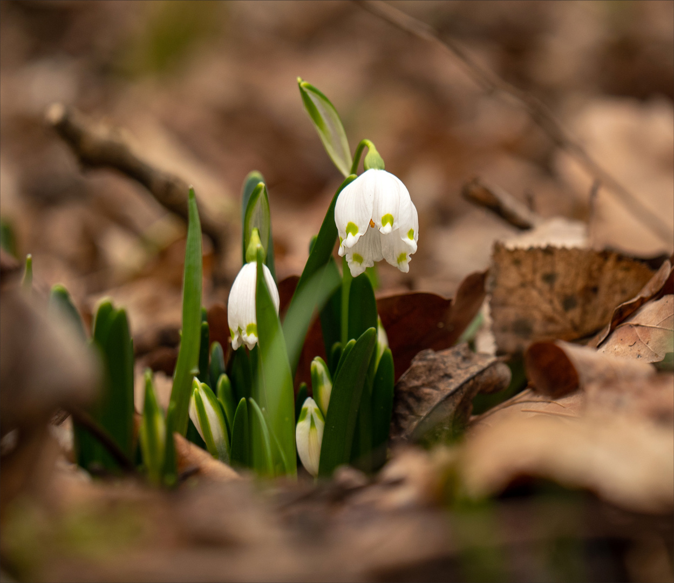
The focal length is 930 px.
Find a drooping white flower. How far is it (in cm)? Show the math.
Pixel: (376, 222)
Edges: (373, 168), (379, 260)
Span in pixels = sqrt((379 - 373)^2 + (260 - 168)^2) = 92 px
Real span ≈ 2.2 cm
Distance from the camera = focal length * real span / span in pixels = 930 * 2.2 / 92 = 22.2 cm
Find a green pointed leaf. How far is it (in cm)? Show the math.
Pixel: (189, 321)
Edges: (183, 434), (192, 190)
Span in pixels = sqrt((192 - 183)^2 + (434 - 190)^2) = 244 px
Real span ≈ 6.3 cm
Distance from the camera = focal length * real span / span in pixels = 930 * 6.3 / 244 = 24.0 cm
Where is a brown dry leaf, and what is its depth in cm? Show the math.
Pixel: (557, 292)
Edges: (491, 306), (652, 273)
Span in pixels = sqrt((652 - 491)^2 + (306 - 273)^2) = 164 px
Real span ≈ 5.2 cm
Distance from the camera = focal length * real span / span in pixels = 930 * 5.2 / 164 = 29.5 cm
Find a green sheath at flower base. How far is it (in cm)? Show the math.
Pixel: (153, 432)
Edges: (149, 368), (156, 483)
Span in pixels = sqrt((156 - 149)^2 + (483 - 368)^2) = 115 px
Real span ≈ 2.7 cm
Distance from the camera = focal length * real span / span in pixels = 930 * 2.7 / 115 = 21.8 cm
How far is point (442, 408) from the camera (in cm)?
24.0
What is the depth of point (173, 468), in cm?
21.5
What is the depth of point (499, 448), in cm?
18.0
